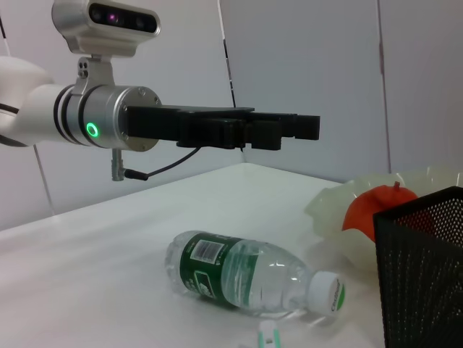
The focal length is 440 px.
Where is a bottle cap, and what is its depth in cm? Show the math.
Pixel: (327, 288)
Edges: (323, 314), (330, 272)
Apparent span = sqrt((330 - 323)**2 + (314 - 272)**2) = 43 px
True span ~ 3.2 cm
Depth = focal length * true span / apparent span = 440 * 3.2 / 43 = 32.7 cm
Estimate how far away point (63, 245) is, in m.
0.63
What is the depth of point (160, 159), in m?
0.89
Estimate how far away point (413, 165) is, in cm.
59.1
